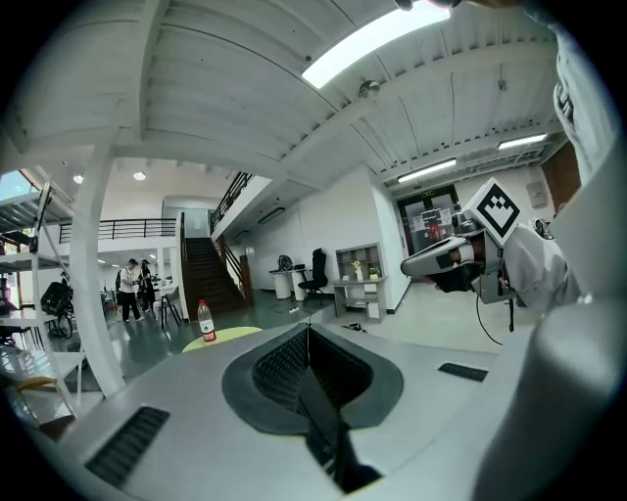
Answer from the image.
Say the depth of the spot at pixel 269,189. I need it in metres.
2.59 metres
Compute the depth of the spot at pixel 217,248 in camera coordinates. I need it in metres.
5.76 metres
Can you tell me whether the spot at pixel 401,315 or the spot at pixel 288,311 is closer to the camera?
the spot at pixel 401,315
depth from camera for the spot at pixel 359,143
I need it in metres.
1.98 metres
